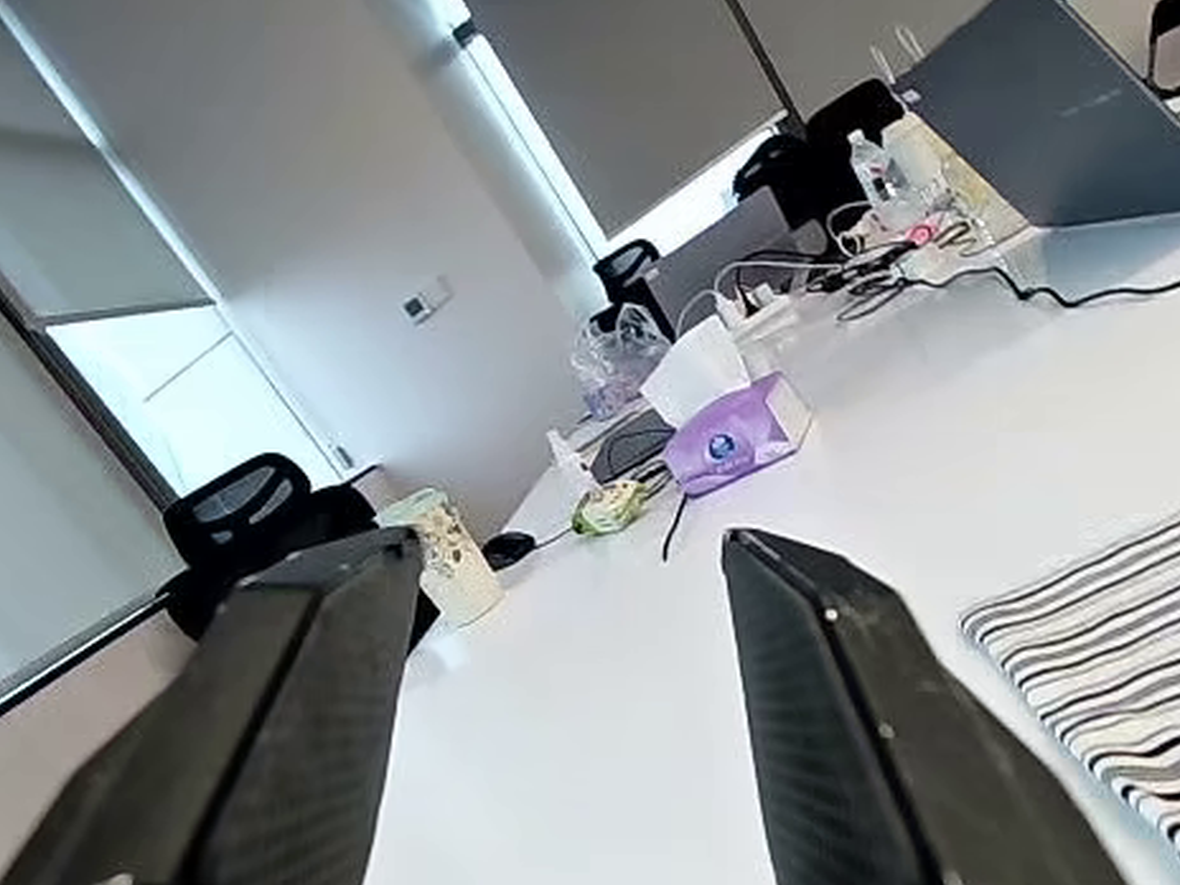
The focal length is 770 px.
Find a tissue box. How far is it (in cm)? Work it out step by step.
Position in the image: (756, 423)
Opposite edges: (670, 469), (802, 403)
Span in pixels = √((802 - 670)² + (469 - 403)²) = 148 px
Real span ≈ 14.2 cm
Distance from the camera = focal length × real span / span in pixels = 770 × 14.2 / 148 = 73.9 cm
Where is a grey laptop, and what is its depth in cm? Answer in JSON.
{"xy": [1023, 90], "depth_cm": 66.7}
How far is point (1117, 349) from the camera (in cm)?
51.1
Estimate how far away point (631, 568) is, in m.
0.719
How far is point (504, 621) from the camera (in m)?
0.808
